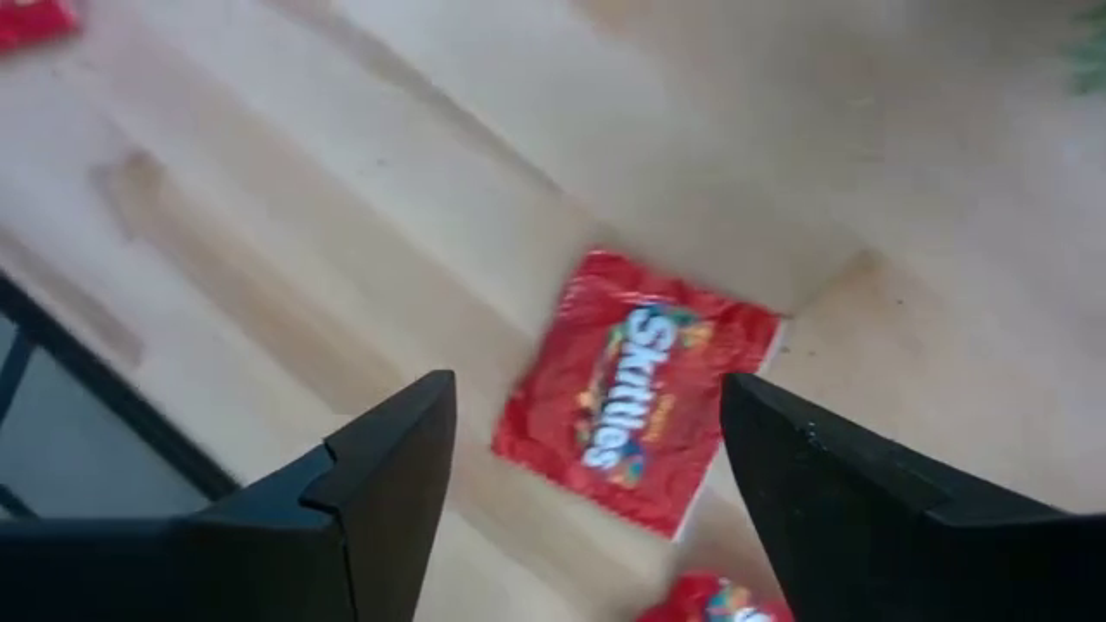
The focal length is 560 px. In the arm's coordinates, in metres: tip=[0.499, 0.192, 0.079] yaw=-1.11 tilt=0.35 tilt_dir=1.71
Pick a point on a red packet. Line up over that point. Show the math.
Red packet: pixel (638, 389)
Where the gripper would land: (660, 315)
Offset right in the picture: about -0.005 m
Offset up in the picture: about -0.024 m
Picture right, in the arm's axes = (cos(yaw), sin(yaw)) = (cos(-1.11), sin(-1.11)) = (0.445, -0.896)
Picture up, in the arm's axes = (-sin(yaw), cos(yaw)) = (0.896, 0.445)
Move = offset right * picture right + offset up * picture up = -0.005 * (0.445, -0.896) + (-0.024) * (0.896, 0.445) = (-0.024, -0.006) m
New position = tip + move = (0.499, 0.192) + (-0.024, -0.006) = (0.475, 0.186) m
Distance to move = sqrt((-0.024)^2 + (-0.006)^2) = 0.025 m
Lined up already (within 0.02 m)? 0.025 >= 0.02, so no
